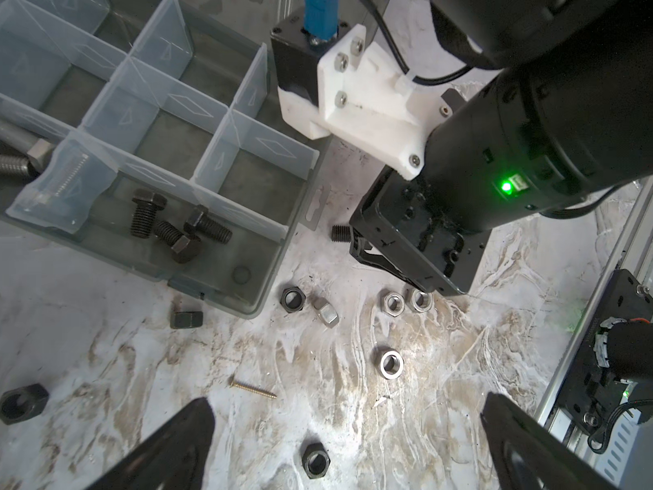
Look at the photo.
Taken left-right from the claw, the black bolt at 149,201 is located 16 cm to the left.
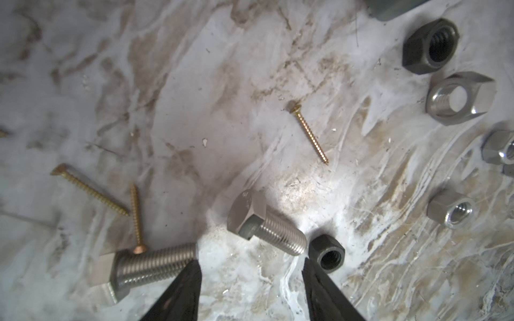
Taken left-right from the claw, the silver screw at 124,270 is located 7 cm to the left.
